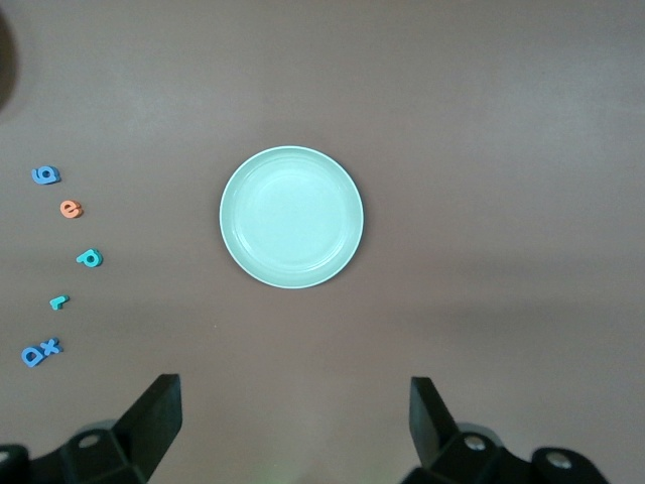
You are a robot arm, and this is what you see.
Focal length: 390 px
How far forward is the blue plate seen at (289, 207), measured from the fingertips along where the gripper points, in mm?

403

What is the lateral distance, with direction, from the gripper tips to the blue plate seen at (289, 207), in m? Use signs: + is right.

-0.035

